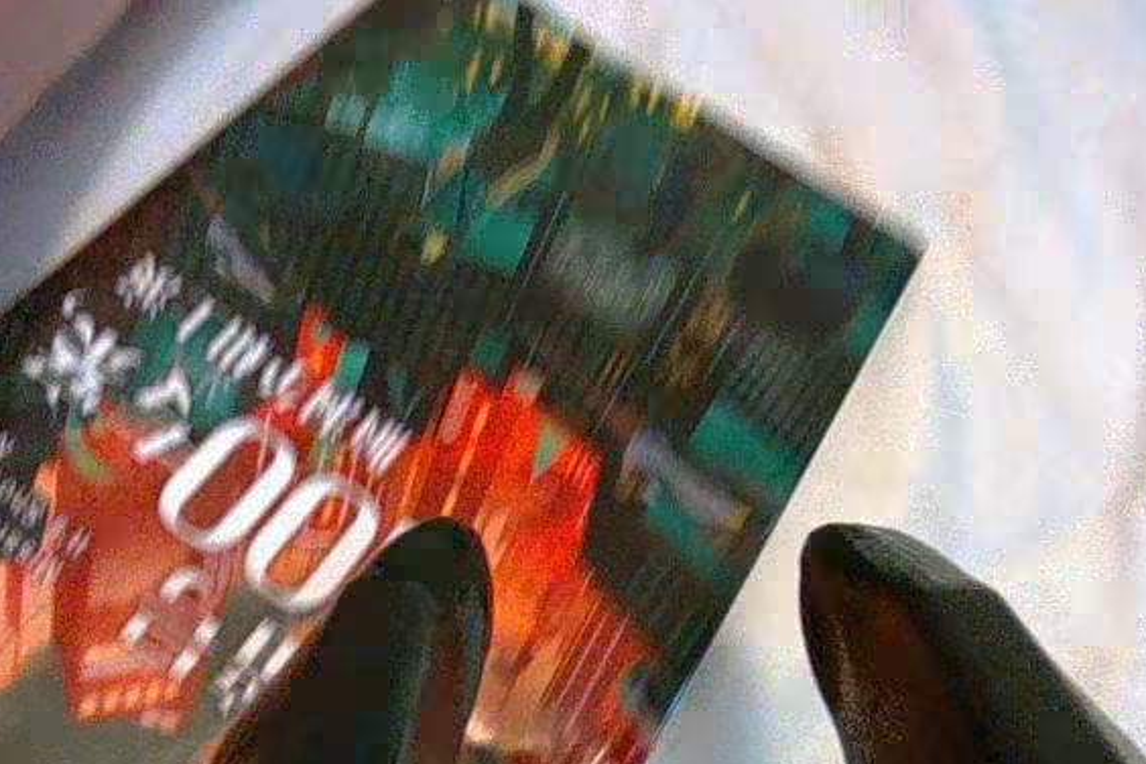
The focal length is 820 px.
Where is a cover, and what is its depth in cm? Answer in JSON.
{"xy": [472, 279], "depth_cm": 17.9}
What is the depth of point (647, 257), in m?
0.189
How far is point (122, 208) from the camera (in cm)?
17.2
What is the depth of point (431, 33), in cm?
20.6
